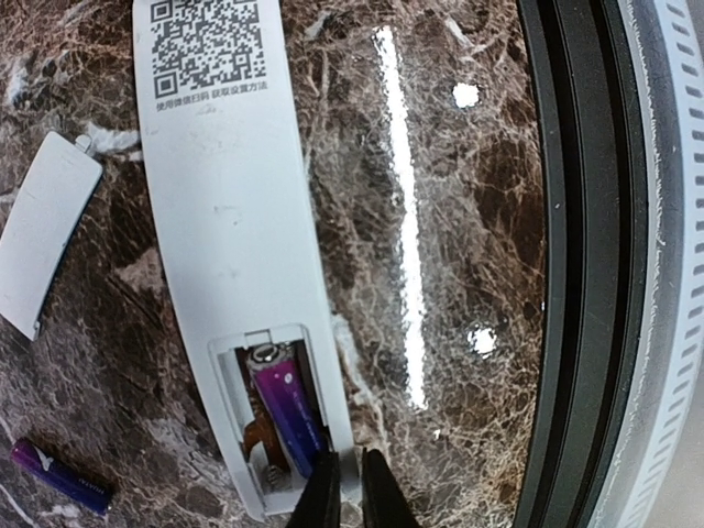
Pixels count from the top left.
Query: Now determine: point 54,274 or point 558,323, which is farther from the camera?
Result: Point 558,323.
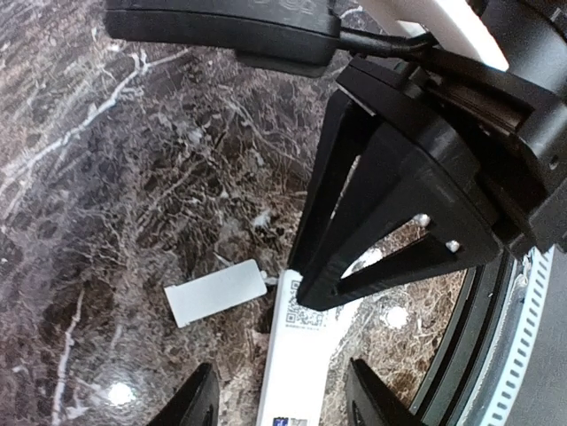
Query: Now determine: point 339,289 or point 190,414, which is farther from the camera?
Result: Point 339,289.
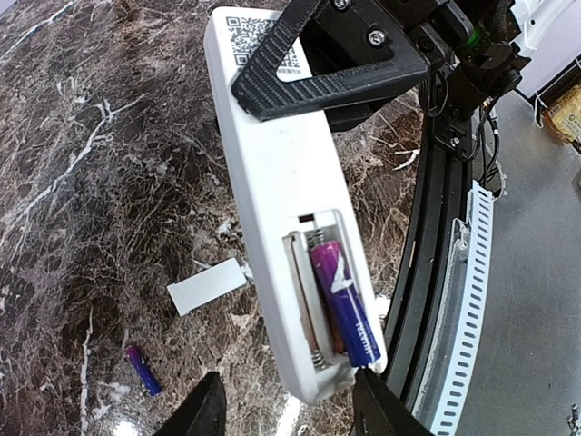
Query: Now determine: point 435,207 or point 535,121, which is farther from the camera?
Result: Point 535,121.
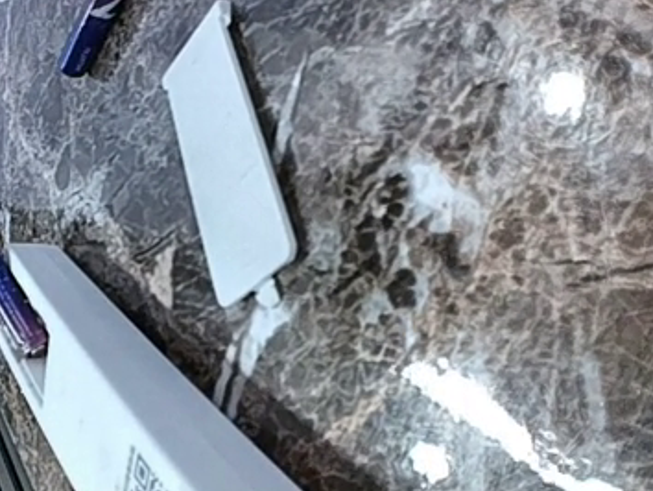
Query: Now determine: point 288,279 or point 607,102, which is farther from the camera?
Result: Point 288,279.
